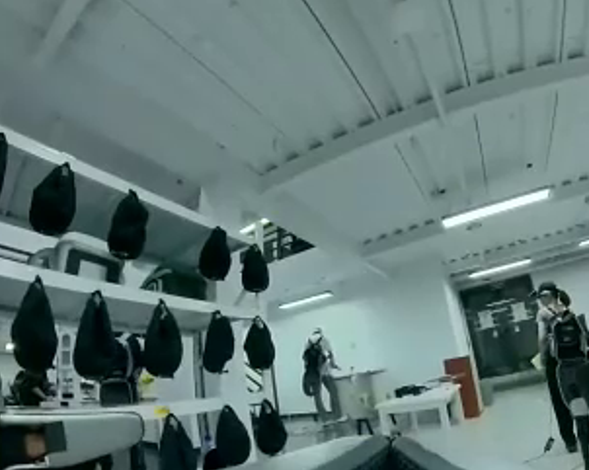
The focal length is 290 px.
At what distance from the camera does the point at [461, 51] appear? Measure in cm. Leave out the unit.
168.2
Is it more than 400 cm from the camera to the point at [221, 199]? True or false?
False
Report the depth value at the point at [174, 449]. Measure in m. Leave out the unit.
0.897
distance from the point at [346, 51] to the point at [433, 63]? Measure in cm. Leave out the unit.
60.0
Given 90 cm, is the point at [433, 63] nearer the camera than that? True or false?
False
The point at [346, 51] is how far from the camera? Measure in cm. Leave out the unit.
183.1
